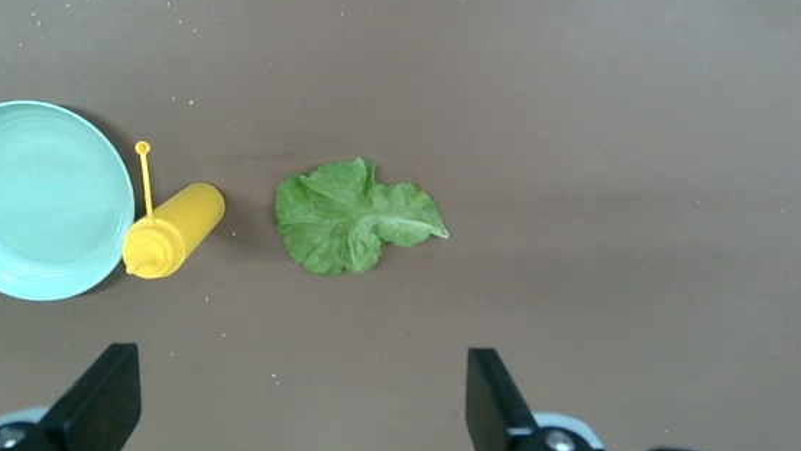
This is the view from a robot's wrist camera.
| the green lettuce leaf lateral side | Right |
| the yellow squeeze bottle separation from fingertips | 285 millimeters |
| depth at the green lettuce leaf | 550 millimeters |
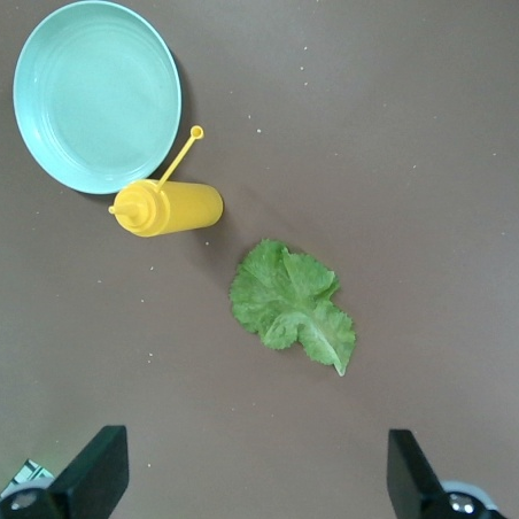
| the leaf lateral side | Right |
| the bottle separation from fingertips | 250 millimeters |
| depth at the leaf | 493 millimeters |
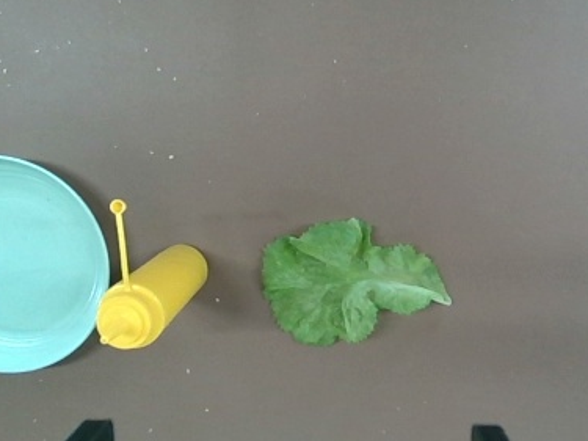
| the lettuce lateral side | Right |
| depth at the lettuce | 548 millimeters |
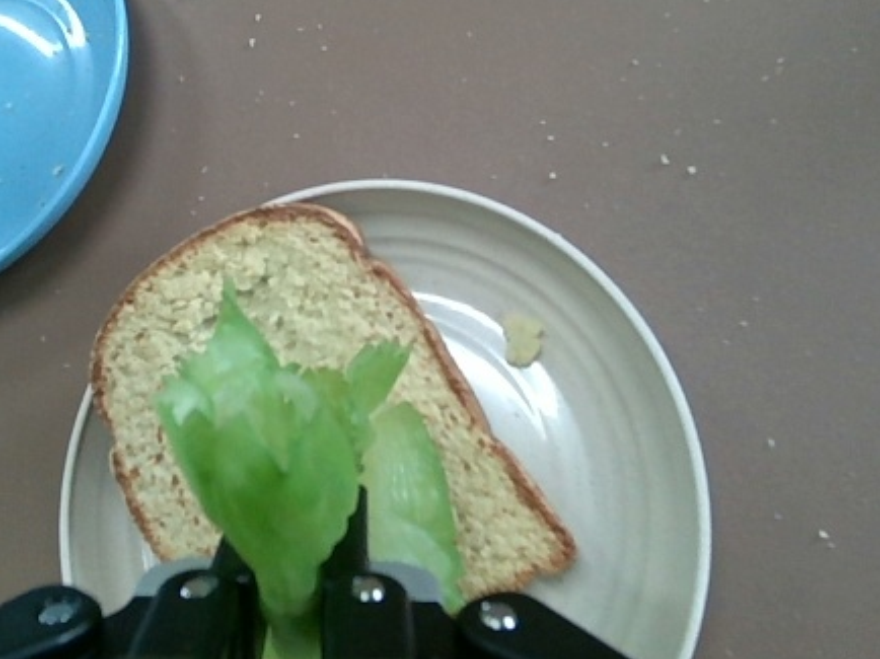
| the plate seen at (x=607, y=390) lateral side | Right |
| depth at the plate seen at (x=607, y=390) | 237 millimeters |
